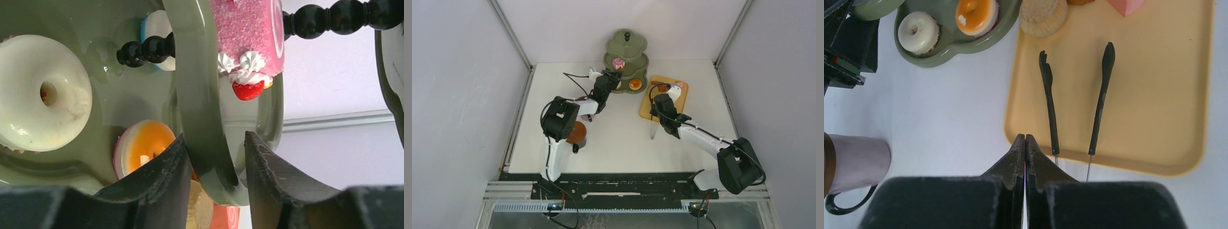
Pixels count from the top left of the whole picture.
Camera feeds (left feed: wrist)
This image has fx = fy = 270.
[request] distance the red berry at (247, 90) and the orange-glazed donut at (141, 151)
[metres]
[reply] 0.128 m.
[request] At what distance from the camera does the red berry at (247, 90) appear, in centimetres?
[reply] 14.2 cm.
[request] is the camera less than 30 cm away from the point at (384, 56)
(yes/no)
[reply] Yes.
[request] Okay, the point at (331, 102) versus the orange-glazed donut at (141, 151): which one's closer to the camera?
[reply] The orange-glazed donut at (141, 151).
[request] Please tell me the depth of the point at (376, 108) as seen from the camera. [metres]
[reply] 0.630 m.
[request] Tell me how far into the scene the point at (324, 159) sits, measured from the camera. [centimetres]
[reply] 68.8 cm.
